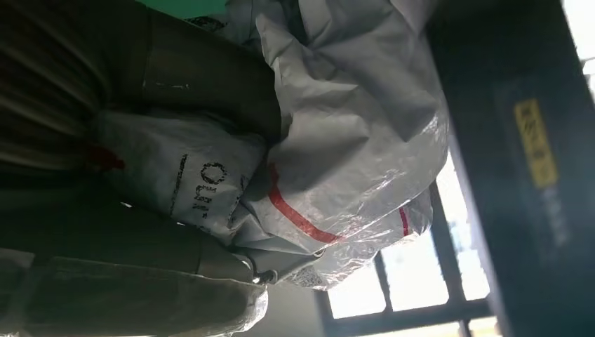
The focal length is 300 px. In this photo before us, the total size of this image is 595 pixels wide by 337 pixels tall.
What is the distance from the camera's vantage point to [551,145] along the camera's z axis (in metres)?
0.314

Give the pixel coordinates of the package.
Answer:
[330, 161]
